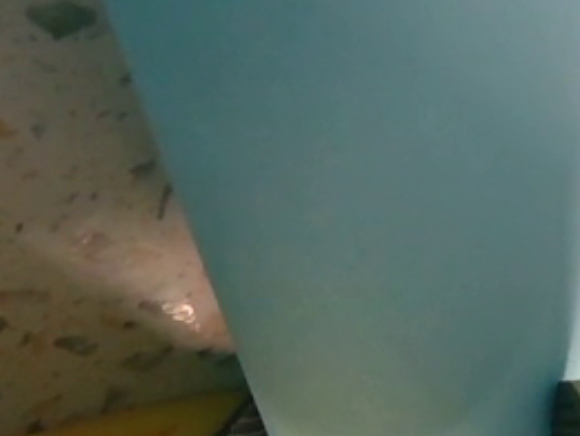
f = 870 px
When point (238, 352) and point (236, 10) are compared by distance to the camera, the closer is point (236, 10).
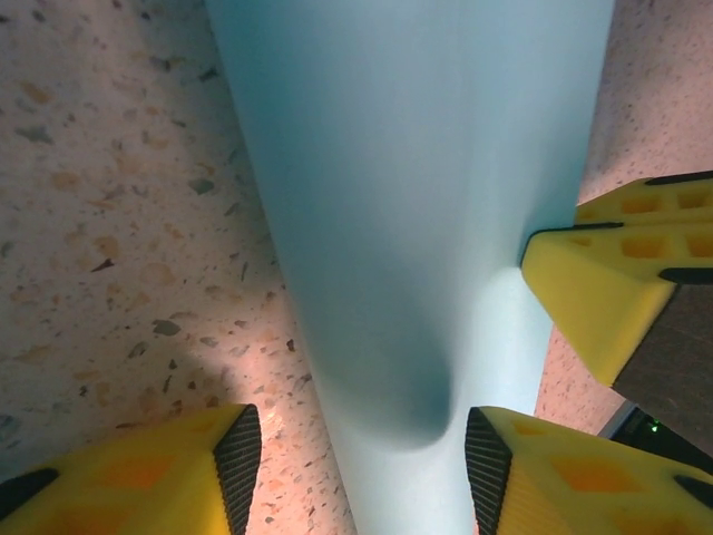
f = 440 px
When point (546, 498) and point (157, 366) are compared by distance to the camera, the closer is point (546, 498).
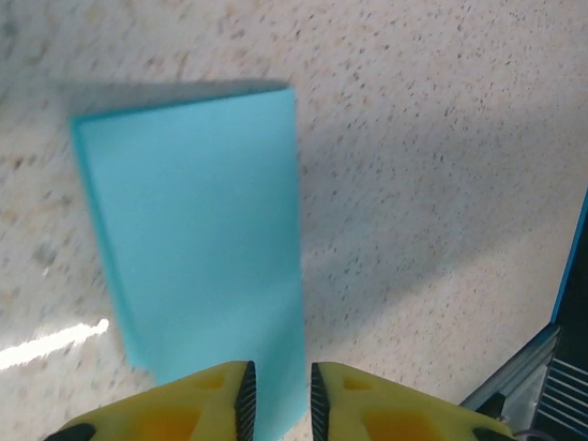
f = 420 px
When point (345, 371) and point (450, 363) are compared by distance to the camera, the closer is point (345, 371).
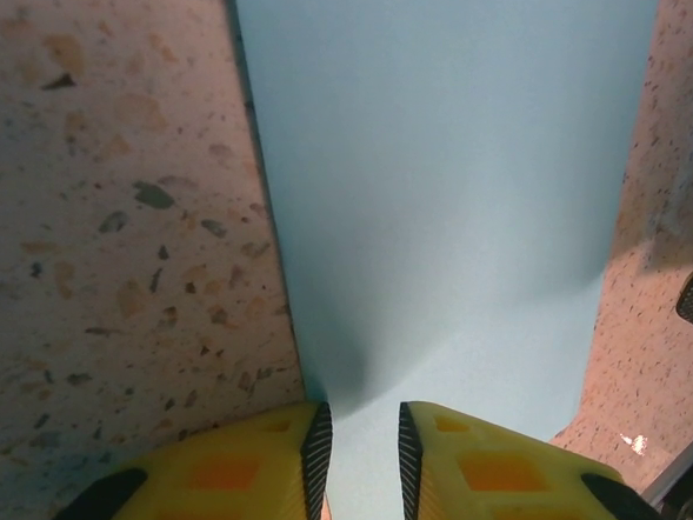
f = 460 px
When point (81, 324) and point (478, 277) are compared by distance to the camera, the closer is point (81, 324).
